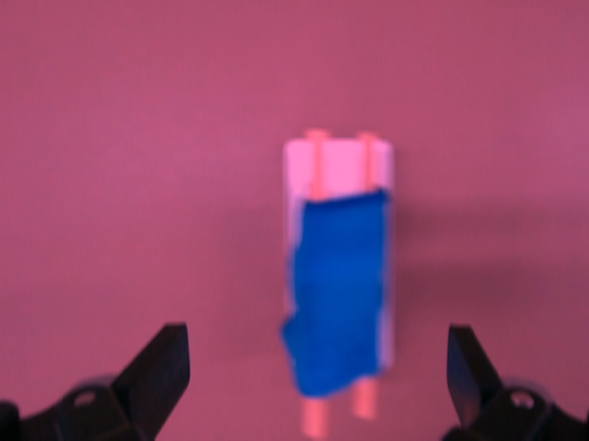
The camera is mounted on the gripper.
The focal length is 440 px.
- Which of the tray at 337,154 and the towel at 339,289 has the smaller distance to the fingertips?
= towel
